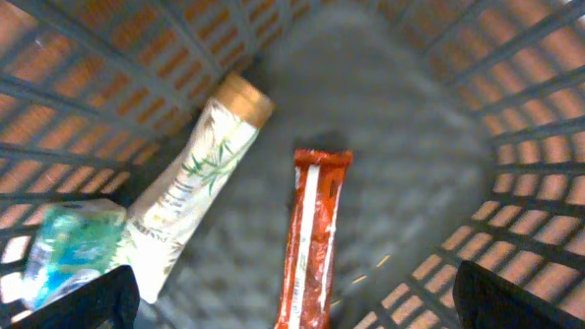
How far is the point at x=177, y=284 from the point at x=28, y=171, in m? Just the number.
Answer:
0.163
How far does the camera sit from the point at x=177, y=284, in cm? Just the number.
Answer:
29.8
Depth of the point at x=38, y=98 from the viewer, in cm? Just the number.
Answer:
15.3
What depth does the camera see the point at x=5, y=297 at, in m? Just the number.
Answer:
0.223
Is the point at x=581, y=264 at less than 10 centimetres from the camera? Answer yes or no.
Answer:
no
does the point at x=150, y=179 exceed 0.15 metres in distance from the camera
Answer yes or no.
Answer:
yes
